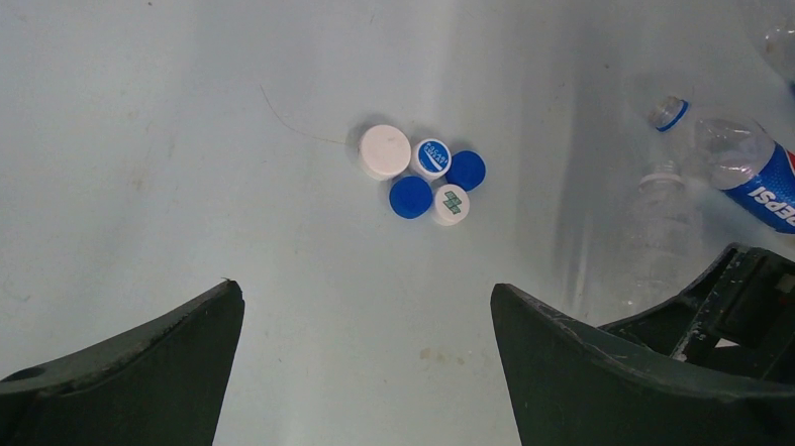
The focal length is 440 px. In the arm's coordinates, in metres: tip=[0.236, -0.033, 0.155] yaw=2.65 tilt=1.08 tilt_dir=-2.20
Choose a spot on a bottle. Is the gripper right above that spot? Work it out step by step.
Bottle: at (718, 139)
Where the gripper would land: (309, 305)
Gap right in the picture: about 0.351 m
Gap up in the picture: about 0.145 m
Picture right, in the arm's axes = (cos(yaw), sin(yaw)) = (cos(2.65), sin(2.65)) = (-0.882, 0.472)
Picture up, in the arm's axes = (-sin(yaw), cos(yaw)) = (-0.472, -0.882)
Move = gap right * picture right + gap up * picture up = 0.351 * (-0.882, 0.472) + 0.145 * (-0.472, -0.882) = (-0.378, 0.038) m
Goal = tip + move = (0.236, -0.033) + (-0.378, 0.038) = (-0.142, 0.005) m
Length of the move = sqrt((-0.378)^2 + 0.038^2) = 0.380 m
Lined up (within 0.02 m)? 0.380 >= 0.02, so no
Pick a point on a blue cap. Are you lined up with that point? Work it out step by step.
Blue cap: at (409, 190)
Where the gripper would land: (309, 305)
Gap right in the picture: about 0.071 m
Gap up in the picture: about 0.084 m
Picture right, in the arm's axes = (cos(yaw), sin(yaw)) = (cos(2.65), sin(2.65)) = (-0.882, 0.472)
Picture up, in the arm's axes = (-sin(yaw), cos(yaw)) = (-0.472, -0.882)
Move = gap right * picture right + gap up * picture up = 0.071 * (-0.882, 0.472) + 0.084 * (-0.472, -0.882) = (-0.102, -0.041) m
Goal = tip + move = (0.236, -0.033) + (-0.102, -0.041) = (0.134, -0.074) m
Length of the move = sqrt((-0.102)^2 + (-0.041)^2) = 0.110 m
Lined up (within 0.02 m)? 0.110 >= 0.02, so no
